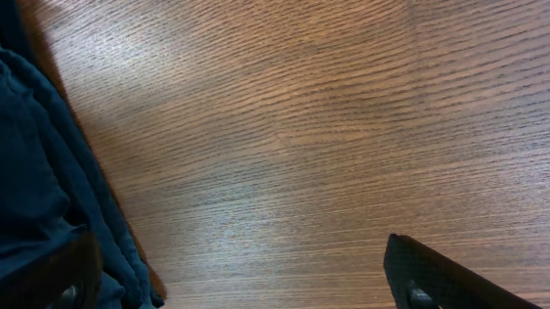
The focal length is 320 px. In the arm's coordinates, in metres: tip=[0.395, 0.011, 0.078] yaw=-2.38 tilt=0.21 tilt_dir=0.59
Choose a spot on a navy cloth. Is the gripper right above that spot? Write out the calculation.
Navy cloth: at (25, 197)
Spot straight below the gripper: (283, 135)
Offset right in the image: about -0.171 m
Offset up in the image: about -0.055 m
Image right, in the arm's axes = (cos(yaw), sin(yaw)) = (cos(-2.38), sin(-2.38)) = (-0.724, -0.690)
Image up, in the arm's axes = (-sin(yaw), cos(yaw)) = (0.690, -0.724)
Move = offset right * image right + offset up * image up = -0.171 * (-0.724, -0.690) + (-0.055) * (0.690, -0.724) = (0.086, 0.158) m
New position = tip + move = (0.395, 0.011) + (0.086, 0.158) = (0.481, 0.169) m
Distance to move = sqrt(0.086^2 + 0.158^2) = 0.180 m
Lined up (within 0.02 m)? 0.180 >= 0.02, so no
